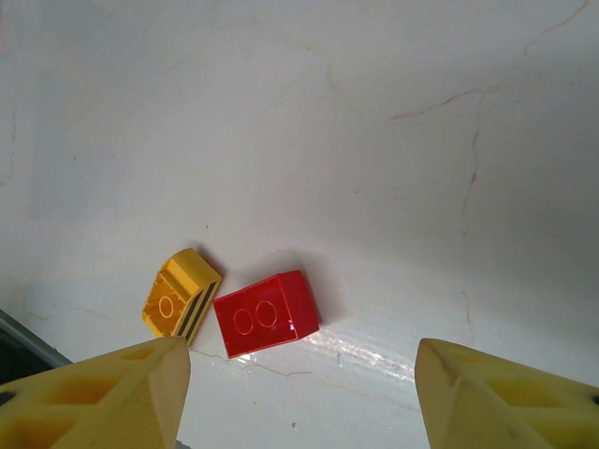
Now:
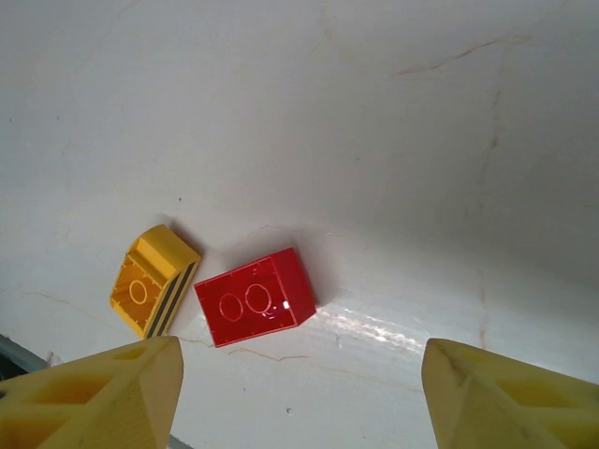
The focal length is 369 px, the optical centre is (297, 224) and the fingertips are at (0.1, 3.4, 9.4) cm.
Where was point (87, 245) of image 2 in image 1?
[127, 266]
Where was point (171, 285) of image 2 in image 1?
[194, 301]
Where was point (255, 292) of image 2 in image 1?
[264, 308]
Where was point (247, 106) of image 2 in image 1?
[265, 147]
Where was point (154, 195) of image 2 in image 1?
[185, 222]
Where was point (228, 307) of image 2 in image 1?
[241, 321]
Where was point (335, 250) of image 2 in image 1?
[337, 273]
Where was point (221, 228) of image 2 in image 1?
[240, 252]
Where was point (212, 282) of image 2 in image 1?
[228, 299]
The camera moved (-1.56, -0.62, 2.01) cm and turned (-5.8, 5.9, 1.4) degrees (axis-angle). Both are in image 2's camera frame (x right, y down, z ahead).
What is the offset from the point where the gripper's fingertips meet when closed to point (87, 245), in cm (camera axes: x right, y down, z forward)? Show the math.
In image 1: (127, 266)
Lens distortion: small
Without the rotation = (127, 266) rotated by (5.8, -5.9, -1.4) degrees = (81, 235)
Parallax in y = 235 - 245 = -10 px
Pixels from centre = 235 - 224 = 11 px
Depth = (focal length · move down - pixels from centre · move ahead) / parallax = (369 · (-0.62) - 11 · 2.01) / (-10) = (-228.78 - 22.11) / (-10) = -250.89 / (-10) = 25.1 cm
Right of the camera ≈ -14.5 cm
Down from the camera ≈ 1.4 cm
From the fingertips = (right, down, depth) - fingertips = (-14.5, 1.4, 25.1) - (0.1, 3.4, 9.4) = (-14.6, -2.0, 15.7) cm
Between the fingers? no
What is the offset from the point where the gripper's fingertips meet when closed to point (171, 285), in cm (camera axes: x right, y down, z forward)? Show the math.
In image 1: (194, 301)
Lens distortion: small
Without the rotation = (194, 301) rotated by (5.8, -5.9, -1.4) degrees = (155, 268)
Parallax in y = 268 - 285 = -17 px
Pixels from centre = 268 - 224 = 44 px
Depth = (focal length · move down - pixels from centre · move ahead) / parallax = (369 · (-0.62) - 44 · 2.01) / (-17) = (-228.78 - 88.44) / (-17) = -317.22 / (-17) = 18.7 cm
Right of the camera = (x - centre x) · depth / focal length = (171 - 297) · 18.7 / 369 = -6.4 cm
Down from the camera = (y - centre y) · depth / focal length = (285 - 224) · 18.7 / 369 = 3.1 cm
From the fingertips = (right, down, depth) - fingertips = (-6.4, 3.1, 18.7) - (0.1, 3.4, 9.4) = (-6.5, -0.3, 9.3) cm
Between the fingers? no
